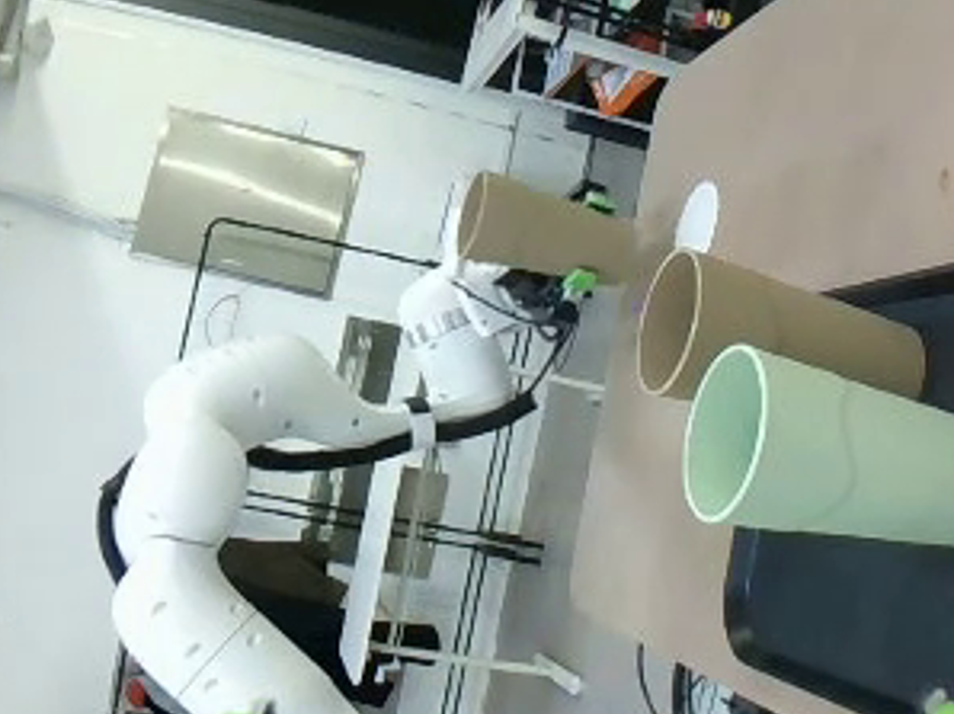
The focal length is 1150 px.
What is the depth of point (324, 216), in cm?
442.0
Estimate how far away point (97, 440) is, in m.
4.154
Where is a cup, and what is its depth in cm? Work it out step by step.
Position in the image: (795, 449)
Edges: (844, 531), (860, 385)
Size in pixels = √((860 − 844)² + (531 − 385)²) = 147 px
True size ≈ 7.0 cm
Distance from the camera = focal length × true size ÷ size in pixels = 1150 × 7.0 ÷ 147 = 54.8 cm
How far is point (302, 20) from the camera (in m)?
4.555
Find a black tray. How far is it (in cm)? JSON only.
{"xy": [872, 625], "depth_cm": 66.6}
